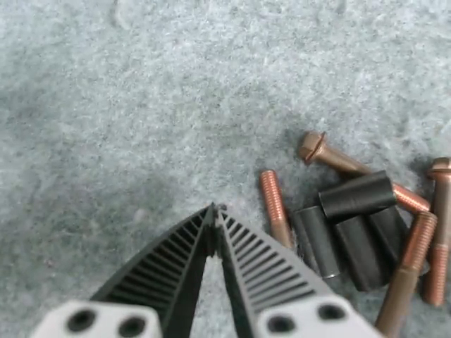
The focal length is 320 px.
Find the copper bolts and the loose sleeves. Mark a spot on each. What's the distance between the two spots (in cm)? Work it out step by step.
Copper bolts: at (275, 208), depth: about 16.2 cm
Loose sleeves: at (356, 194), depth: about 15.4 cm
Offset in the image plane: about 3.8 cm
Depth offset = 16.2 - 15.4 = 0.8 cm
Straight-line distance = sqrt(offset in the image plane^2 + depth offset^2) = sqrt(3.8^2 + 0.8^2) = 3.9 cm
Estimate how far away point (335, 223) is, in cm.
15.7
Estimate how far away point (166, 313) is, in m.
0.08
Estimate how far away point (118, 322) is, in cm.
7.0
